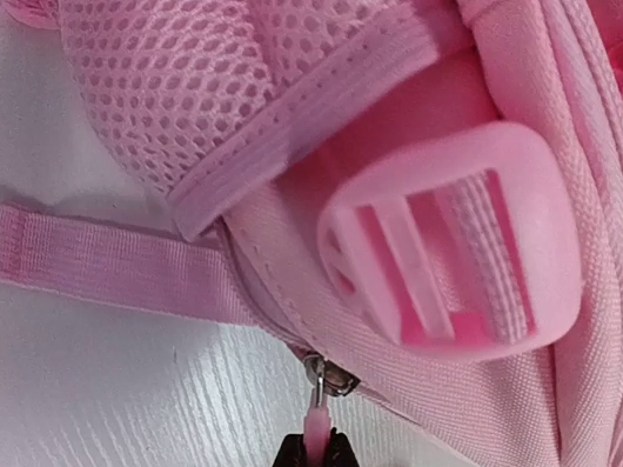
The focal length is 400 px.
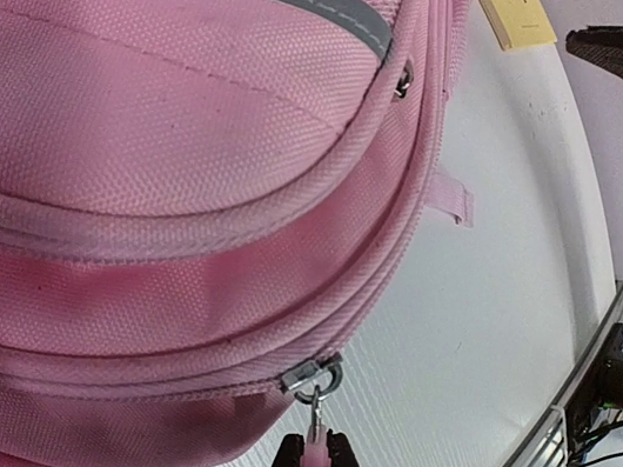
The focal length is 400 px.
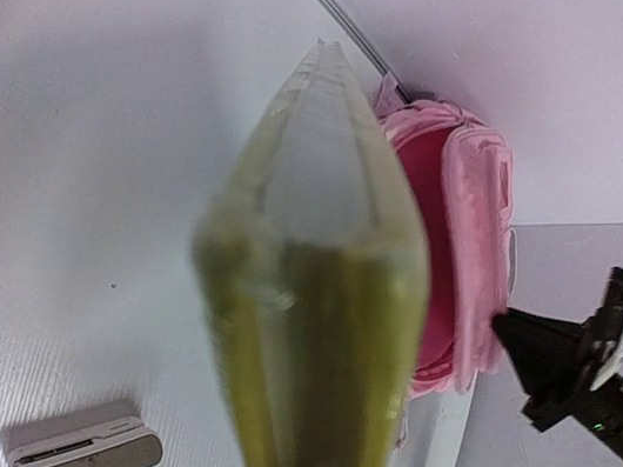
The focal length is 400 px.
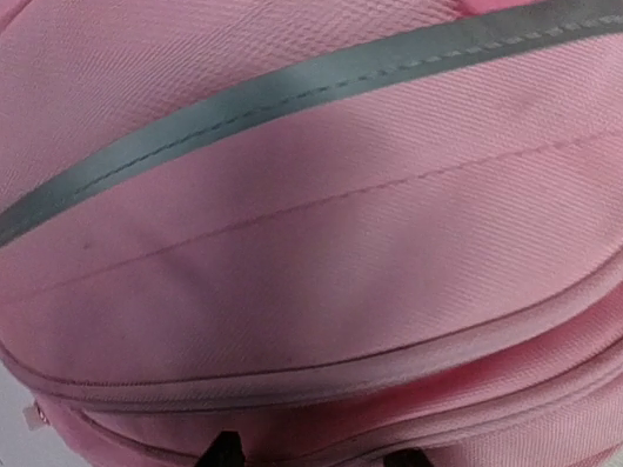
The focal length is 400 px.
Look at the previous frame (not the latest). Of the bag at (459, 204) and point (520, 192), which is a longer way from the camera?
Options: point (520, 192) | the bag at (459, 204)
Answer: point (520, 192)
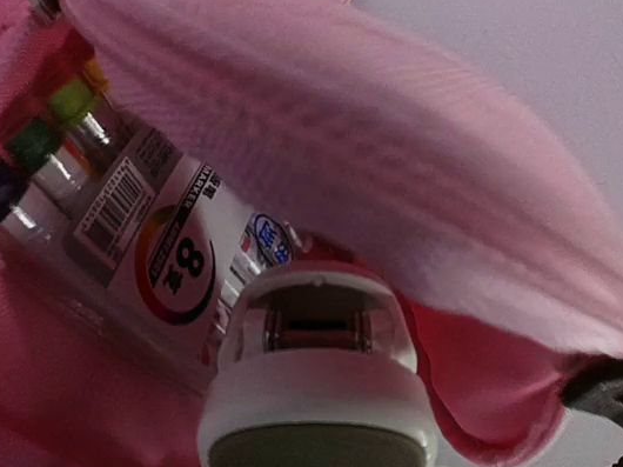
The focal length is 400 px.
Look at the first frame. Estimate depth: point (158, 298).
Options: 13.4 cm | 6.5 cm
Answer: 13.4 cm
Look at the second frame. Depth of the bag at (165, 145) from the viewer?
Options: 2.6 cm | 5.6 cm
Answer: 5.6 cm
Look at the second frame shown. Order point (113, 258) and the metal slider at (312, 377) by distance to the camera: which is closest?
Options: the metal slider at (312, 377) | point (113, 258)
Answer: point (113, 258)
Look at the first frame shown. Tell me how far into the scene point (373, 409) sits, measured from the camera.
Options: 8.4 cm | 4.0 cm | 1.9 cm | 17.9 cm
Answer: 17.9 cm
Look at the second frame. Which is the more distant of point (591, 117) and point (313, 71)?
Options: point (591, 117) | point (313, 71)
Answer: point (591, 117)
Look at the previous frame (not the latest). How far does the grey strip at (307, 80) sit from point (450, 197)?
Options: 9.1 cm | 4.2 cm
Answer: 4.2 cm
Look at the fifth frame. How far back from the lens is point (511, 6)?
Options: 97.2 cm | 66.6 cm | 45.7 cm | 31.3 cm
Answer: 45.7 cm
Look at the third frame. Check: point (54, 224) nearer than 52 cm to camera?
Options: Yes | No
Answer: Yes
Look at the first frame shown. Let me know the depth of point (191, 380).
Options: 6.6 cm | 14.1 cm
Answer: 14.1 cm
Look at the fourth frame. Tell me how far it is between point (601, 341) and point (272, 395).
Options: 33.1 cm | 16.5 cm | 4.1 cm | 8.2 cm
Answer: 8.2 cm
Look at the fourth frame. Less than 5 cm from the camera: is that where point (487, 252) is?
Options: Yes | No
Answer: No
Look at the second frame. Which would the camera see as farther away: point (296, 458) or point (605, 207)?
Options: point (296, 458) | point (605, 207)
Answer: point (605, 207)
